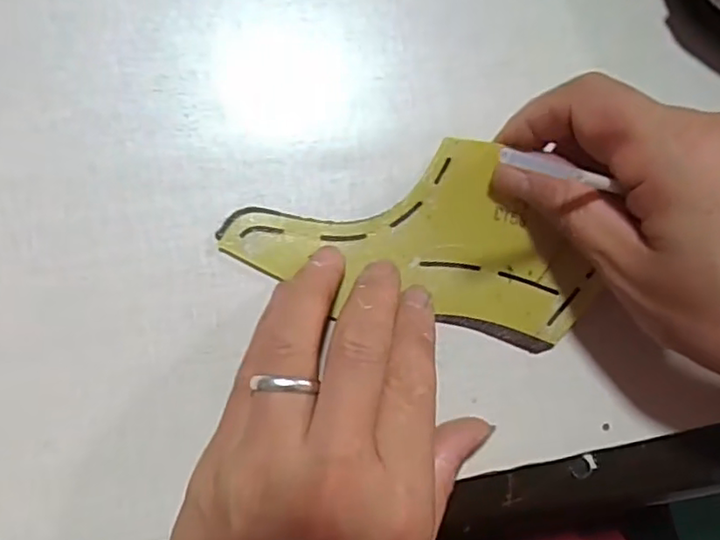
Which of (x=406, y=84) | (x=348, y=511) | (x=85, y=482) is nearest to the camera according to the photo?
(x=348, y=511)

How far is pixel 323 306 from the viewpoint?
210 millimetres

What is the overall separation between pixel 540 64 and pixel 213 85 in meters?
0.131

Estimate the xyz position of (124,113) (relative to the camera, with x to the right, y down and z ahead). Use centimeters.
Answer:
(-8.7, -5.8, 23.9)

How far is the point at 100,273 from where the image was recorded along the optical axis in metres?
0.233

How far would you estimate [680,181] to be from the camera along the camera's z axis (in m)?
0.178

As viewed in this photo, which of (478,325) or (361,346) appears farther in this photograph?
(478,325)

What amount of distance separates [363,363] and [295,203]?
0.078m

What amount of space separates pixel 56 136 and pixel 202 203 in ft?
0.185

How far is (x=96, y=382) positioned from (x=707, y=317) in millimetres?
206

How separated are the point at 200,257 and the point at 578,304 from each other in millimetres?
145

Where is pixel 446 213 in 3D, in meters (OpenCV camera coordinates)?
(0.033, -0.022, 0.241)

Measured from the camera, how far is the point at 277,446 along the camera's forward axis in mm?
188

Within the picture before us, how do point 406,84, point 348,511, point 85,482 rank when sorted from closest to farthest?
point 348,511 → point 85,482 → point 406,84

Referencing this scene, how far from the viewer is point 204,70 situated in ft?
0.799

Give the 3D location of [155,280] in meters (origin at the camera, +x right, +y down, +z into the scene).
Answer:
(-0.075, 0.004, 0.236)

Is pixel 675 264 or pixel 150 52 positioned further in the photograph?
pixel 150 52

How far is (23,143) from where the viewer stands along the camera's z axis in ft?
0.769

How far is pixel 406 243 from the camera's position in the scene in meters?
0.241

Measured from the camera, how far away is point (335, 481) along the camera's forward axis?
0.588 feet

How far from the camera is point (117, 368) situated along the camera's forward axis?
0.233m

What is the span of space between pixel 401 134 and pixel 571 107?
2.78 inches

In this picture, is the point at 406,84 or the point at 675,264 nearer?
the point at 675,264
